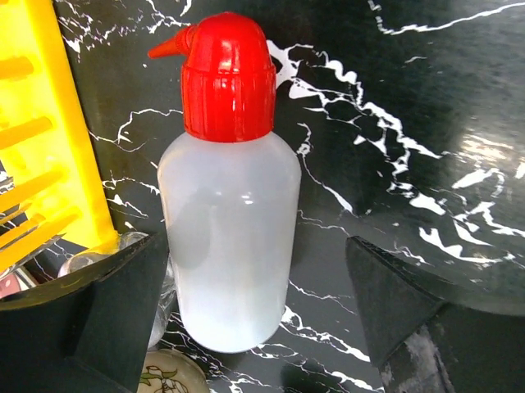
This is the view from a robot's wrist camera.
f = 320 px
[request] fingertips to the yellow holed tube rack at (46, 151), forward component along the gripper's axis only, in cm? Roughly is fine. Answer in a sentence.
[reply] Moving straight along its axis, the tool tip reaches the level of the yellow holed tube rack at (46, 151) after 7 cm.
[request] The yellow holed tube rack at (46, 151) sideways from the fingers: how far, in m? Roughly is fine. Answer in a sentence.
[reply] The side-to-side move that centers the gripper on the yellow holed tube rack at (46, 151) is 0.13 m to the left.
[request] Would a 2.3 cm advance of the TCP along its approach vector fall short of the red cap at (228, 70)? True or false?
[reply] False.
